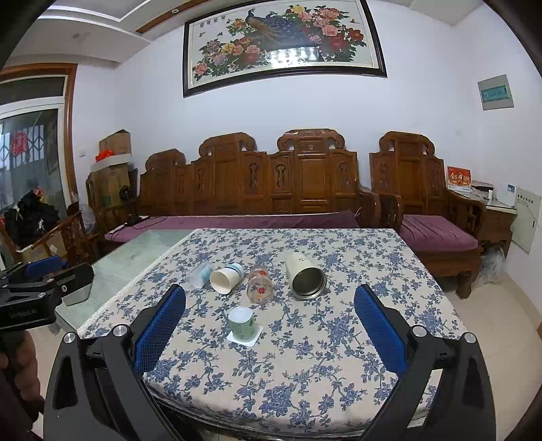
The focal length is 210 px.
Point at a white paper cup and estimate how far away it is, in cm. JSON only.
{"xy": [223, 279], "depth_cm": 53.4}
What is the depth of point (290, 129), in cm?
152.5
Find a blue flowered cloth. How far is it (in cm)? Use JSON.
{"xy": [313, 374], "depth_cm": 29.6}
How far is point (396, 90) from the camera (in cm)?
119.1
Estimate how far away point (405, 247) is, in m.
0.688
